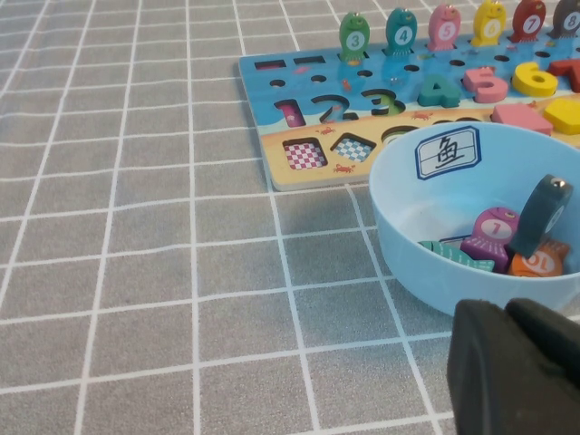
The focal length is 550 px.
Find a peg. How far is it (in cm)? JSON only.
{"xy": [548, 199], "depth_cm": 24.7}
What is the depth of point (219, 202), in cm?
32.5
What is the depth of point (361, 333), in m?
0.25
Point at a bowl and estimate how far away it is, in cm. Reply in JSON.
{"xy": [449, 171], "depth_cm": 31.3}
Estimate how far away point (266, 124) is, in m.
0.38
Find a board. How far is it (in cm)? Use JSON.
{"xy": [327, 113], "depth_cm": 39.1}
